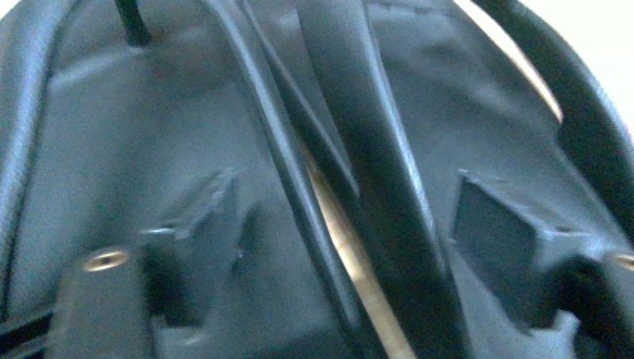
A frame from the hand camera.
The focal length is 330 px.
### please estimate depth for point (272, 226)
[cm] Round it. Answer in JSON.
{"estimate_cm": 12}

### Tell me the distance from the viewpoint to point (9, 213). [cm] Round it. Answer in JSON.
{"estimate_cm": 12}

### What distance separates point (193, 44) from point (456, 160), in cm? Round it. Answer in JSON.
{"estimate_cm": 15}

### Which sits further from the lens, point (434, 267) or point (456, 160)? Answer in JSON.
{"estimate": "point (456, 160)"}

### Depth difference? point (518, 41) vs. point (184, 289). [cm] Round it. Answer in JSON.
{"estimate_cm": 12}

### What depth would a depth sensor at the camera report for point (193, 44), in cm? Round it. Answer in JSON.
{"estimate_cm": 18}

